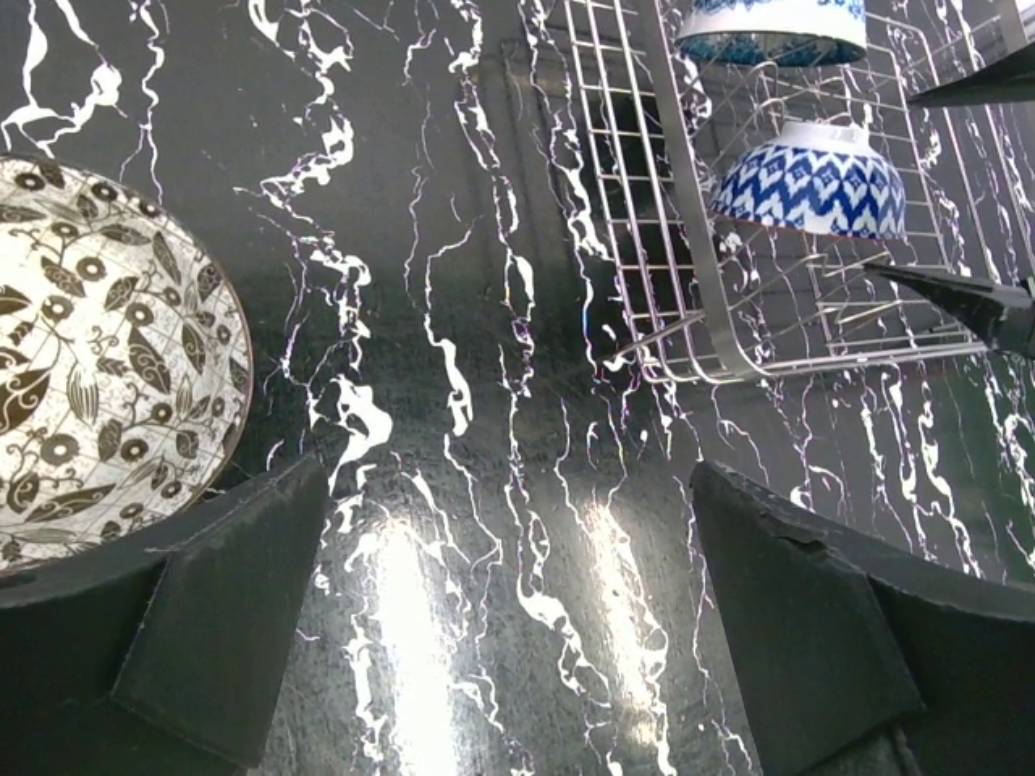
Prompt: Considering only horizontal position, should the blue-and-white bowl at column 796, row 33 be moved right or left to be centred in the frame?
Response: left

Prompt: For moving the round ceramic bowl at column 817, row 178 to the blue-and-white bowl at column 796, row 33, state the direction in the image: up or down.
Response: up

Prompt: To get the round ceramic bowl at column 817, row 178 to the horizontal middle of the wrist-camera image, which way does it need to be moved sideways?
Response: left

